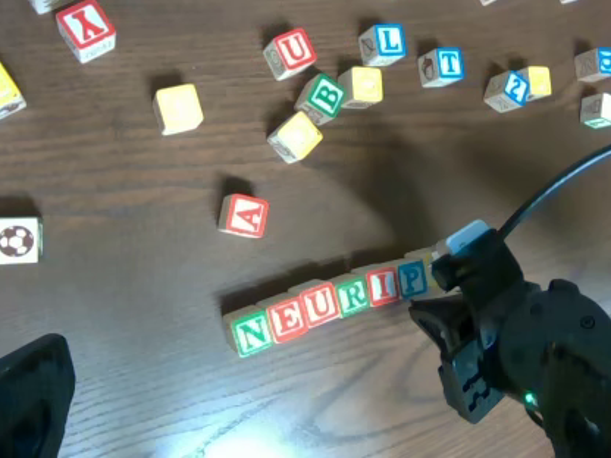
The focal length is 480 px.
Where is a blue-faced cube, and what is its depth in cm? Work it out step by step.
Location: (382, 46)
Edges: (360, 44), (406, 44)
Span in the image = 406 - 360 = 46 px
Actual span ≈ 4.2 cm
Depth = focal length · actual span / span in the image = 480 · 4.2 / 46 = 43.8 cm
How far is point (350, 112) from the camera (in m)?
0.454
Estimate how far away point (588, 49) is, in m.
0.588
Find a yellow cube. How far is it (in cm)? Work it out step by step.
Location: (176, 107)
Edges: (172, 86), (183, 131)
Span in the image = √((183 - 172)² + (131 - 86)²) = 46 px
Actual span ≈ 3.4 cm
Depth = focal length · actual span / span in the image = 480 · 3.4 / 46 = 35.5 cm
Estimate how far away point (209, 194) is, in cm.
39.8
